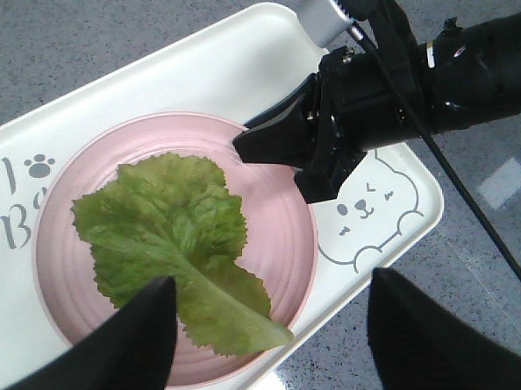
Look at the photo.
Input: Does hugging the left side of the frame give more or less clearance from the leaf at [168, 219] than hugging the right side?
Output: less
Input: Which direction, left or right, do you sweep the leaf at [168, 219] to get it closer to the gripper, as the camera sees it?
Output: right
